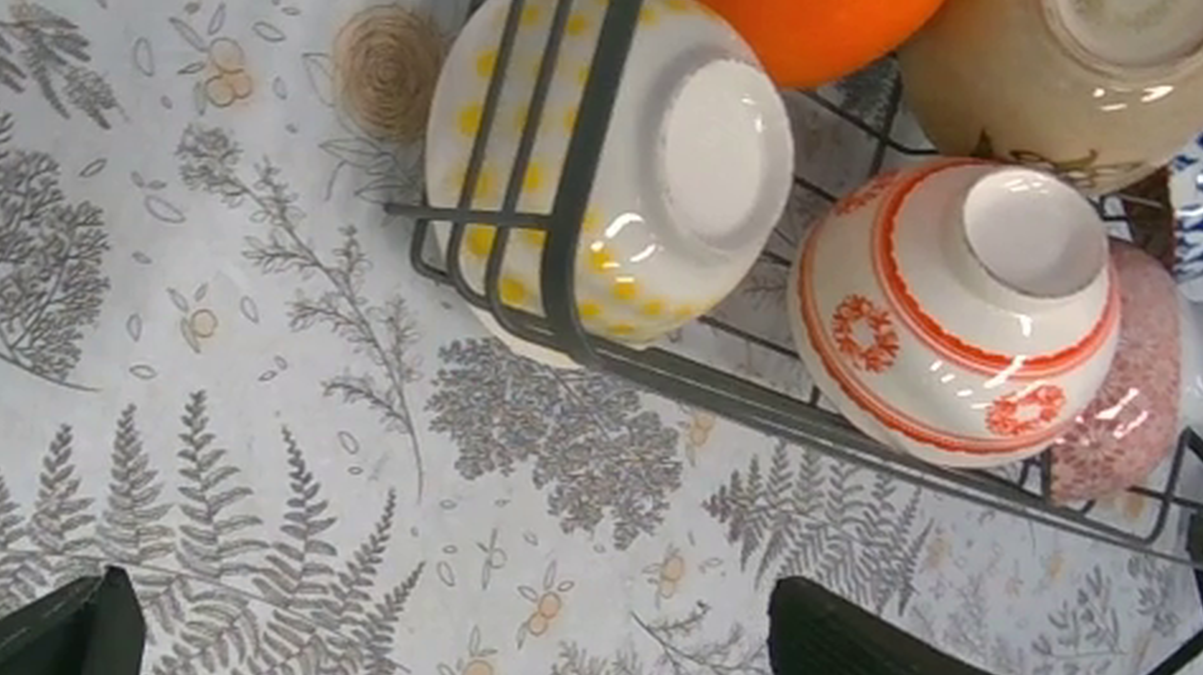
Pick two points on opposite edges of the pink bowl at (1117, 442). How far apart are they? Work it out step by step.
True size ≈ 8.9 cm
Opposite edges: (1100, 499), (1165, 270)
Apparent size = √((1165 − 1100)² + (499 − 270)²) = 238 px
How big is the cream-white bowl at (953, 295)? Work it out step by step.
True size ≈ 10.0 cm
Opposite edges: (795, 313), (1117, 313)
Apparent size = 1117 − 795 = 322 px
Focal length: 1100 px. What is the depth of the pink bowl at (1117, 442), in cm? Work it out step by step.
Depth = focal length × true size ÷ apparent size = 1100 × 8.9 ÷ 238 = 41.1 cm
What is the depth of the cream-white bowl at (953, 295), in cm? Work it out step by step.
Depth = focal length × true size ÷ apparent size = 1100 × 10.0 ÷ 322 = 34.2 cm
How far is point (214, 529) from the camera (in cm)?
31.4
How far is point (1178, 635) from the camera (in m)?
0.70
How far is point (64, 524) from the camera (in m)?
0.29
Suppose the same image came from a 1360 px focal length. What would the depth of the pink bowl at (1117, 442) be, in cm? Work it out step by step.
Depth = focal length × true size ÷ apparent size = 1360 × 8.9 ÷ 238 = 50.9 cm
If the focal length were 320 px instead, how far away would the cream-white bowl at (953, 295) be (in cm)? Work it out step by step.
Depth = focal length × true size ÷ apparent size = 320 × 10.0 ÷ 322 = 9.9 cm
